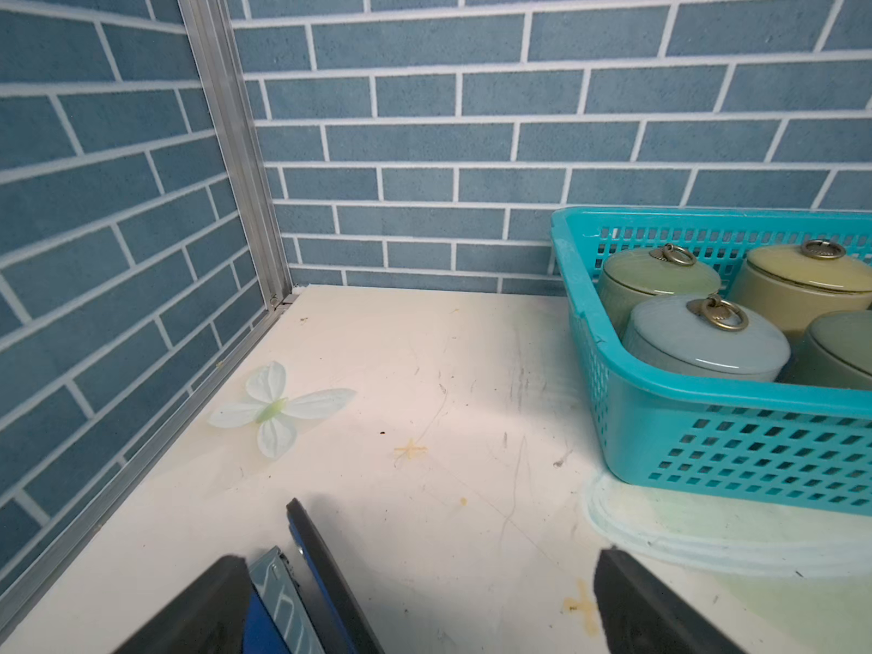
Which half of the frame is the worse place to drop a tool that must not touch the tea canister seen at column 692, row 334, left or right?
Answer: right
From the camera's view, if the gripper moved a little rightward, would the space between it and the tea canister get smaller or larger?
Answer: smaller
